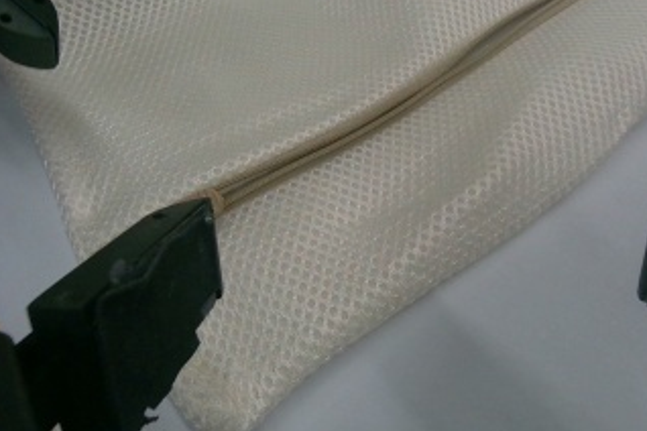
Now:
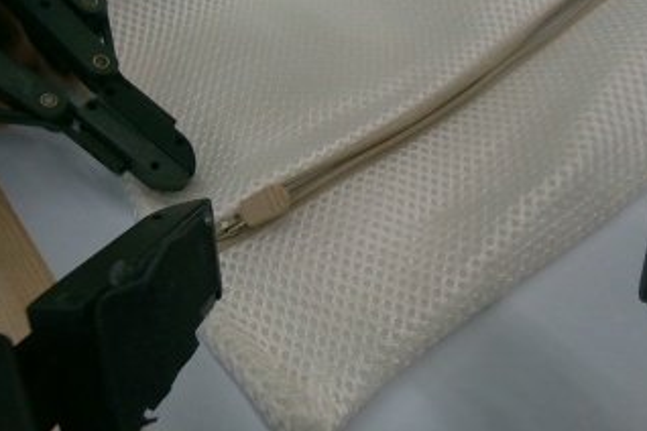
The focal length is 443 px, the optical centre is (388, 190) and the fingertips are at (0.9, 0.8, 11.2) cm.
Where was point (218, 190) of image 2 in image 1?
[149, 187]
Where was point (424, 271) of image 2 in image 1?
[348, 272]
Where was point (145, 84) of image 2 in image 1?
[83, 82]
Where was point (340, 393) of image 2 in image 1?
[259, 388]
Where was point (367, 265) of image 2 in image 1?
[294, 265]
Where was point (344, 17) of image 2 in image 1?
[290, 30]
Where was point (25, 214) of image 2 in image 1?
out of view
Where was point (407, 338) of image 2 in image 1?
[328, 335]
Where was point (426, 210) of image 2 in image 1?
[355, 215]
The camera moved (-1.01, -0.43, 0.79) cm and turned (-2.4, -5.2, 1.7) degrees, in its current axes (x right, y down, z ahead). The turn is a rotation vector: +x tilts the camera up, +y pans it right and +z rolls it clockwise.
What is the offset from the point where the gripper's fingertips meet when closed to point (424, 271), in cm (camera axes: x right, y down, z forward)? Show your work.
Match in image 1: (348, 272)
Lens distortion: small
Corrected for the turn = (348, 272) rotated by (2.4, 5.2, -1.7) degrees = (391, 253)
Parallax in x = 391 − 424 = -33 px
Pixels from centre = 391 − 388 = 3 px
Depth = (focal length × move right − pixels from centre × move ahead) ÷ parallax = (443 × (-1.01) − 3 × 0.79) ÷ (-33) = (-447.43 − 2.37) ÷ (-33) = -449.8 ÷ (-33) = 13.6 cm
Right of the camera = (x − centre x) × depth ÷ focal length = (424 − 388) × 13.6 ÷ 443 = 1.1 cm
Down from the camera = (y − centre y) × depth ÷ focal length = (271 − 190) × 13.6 ÷ 443 = 2.5 cm
From the fingertips = (right, down, depth) − fingertips = (1.1, 2.5, 13.6) − (0.9, 0.8, 11.2) = (0.2, 1.7, 2.4) cm
If I closed now, would that point be between the fingertips? no
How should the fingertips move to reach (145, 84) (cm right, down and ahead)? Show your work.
Match in image 1: (83, 82)
Lens distortion: small, but the shift is too small to rely on once the turn is undone
Depth by eye ≈ 18.8 cm
Right of the camera = (x − centre x) × depth ÷ focal length = (145 − 388) × 18.8 ÷ 443 = -10.3 cm
Down from the camera = (y − centre y) × depth ÷ focal length = (84 − 190) × 18.8 ÷ 443 = -4.5 cm
From the fingertips = (right, down, depth) − fingertips = (-10.3, -4.5, 18.8) − (0.9, 0.8, 11.2) = (-11.2, -5.3, 7.6) cm
If I closed now, would that point be between the fingertips? no
